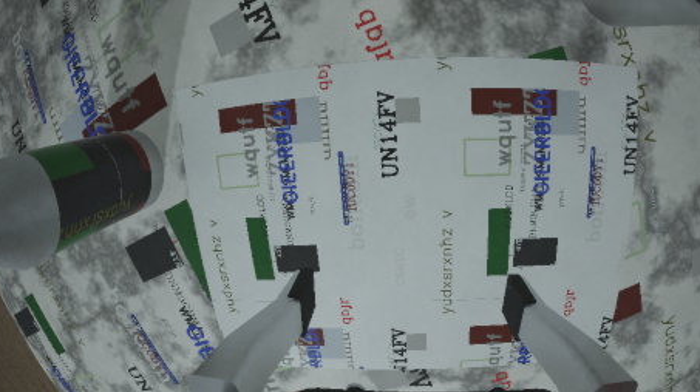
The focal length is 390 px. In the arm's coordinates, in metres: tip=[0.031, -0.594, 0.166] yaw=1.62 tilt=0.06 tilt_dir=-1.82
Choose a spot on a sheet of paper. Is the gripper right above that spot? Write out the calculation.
Sheet of paper: pixel (414, 201)
Going straight down, the gripper lands at: (412, 236)
Error right in the picture ≈ 0.000 m
Error up in the picture ≈ 0.022 m
Picture right, in the arm's axes = (cos(yaw), sin(yaw)) = (cos(1.62), sin(1.62)) = (-0.049, 0.999)
Picture up, in the arm's axes = (-sin(yaw), cos(yaw)) = (-0.999, -0.049)
Move = error right × picture right + error up × picture up = 0.000 × (-0.049, 0.999) + 0.022 × (-0.999, -0.049) = (-0.022, -0.001) m
New position = tip + move = (0.031, -0.594) + (-0.022, -0.001) = (0.009, -0.595) m
Distance to move = √((-0.022)² + (-0.001)²) = 0.022 m
Lined up (within 0.02 m)? 0.022 ≥ 0.02, so no
